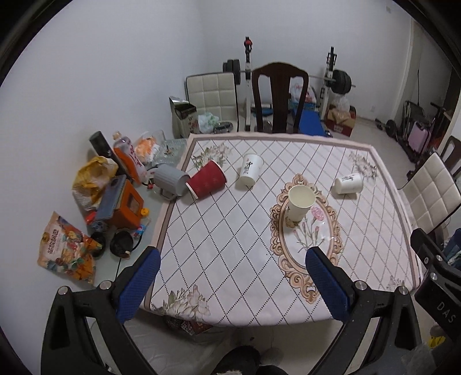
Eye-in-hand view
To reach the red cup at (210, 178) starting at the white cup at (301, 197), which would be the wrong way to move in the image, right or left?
right
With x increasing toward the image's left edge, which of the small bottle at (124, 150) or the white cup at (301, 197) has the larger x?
the small bottle
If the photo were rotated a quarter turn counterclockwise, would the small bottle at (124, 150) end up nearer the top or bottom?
bottom
